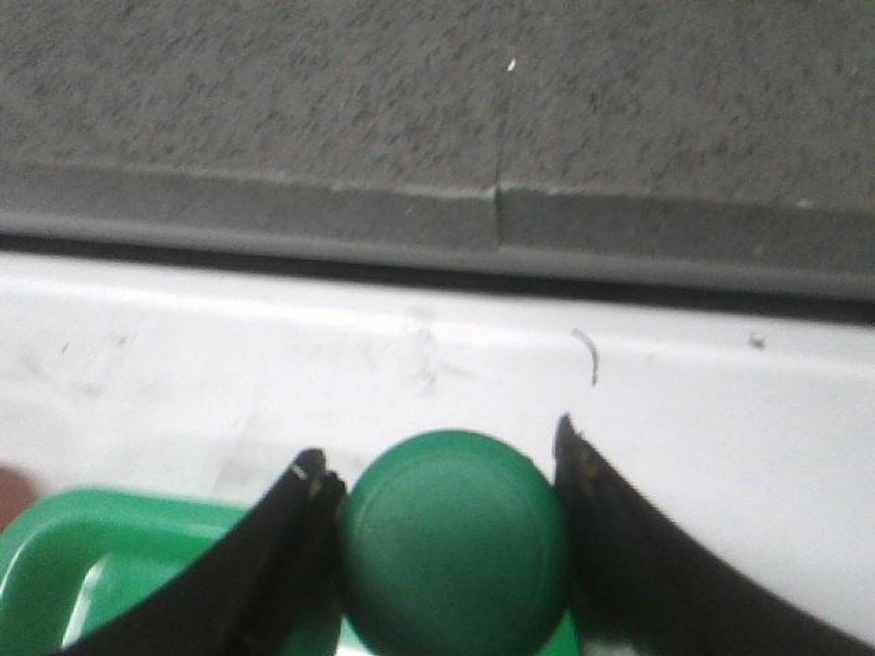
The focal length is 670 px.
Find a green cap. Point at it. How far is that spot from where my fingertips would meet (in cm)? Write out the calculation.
Where the fingertips would meet: pixel (450, 496), depth ≈ 11.7 cm
Green cap: pixel (454, 552), depth ≈ 8.4 cm
Forward = object depth - fingertip depth = 8.4 - 11.7 = -3.3 cm
Right of the fingertips ≈ 0.0 cm
Down from the fingertips ≈ -0.2 cm
Total distance = √(forward² + right² + down²) = √((-3.3)² + 0.0² + (-0.2)²) = 3.3 cm
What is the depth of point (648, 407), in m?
0.283
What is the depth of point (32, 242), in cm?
35.9
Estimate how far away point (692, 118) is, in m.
0.234
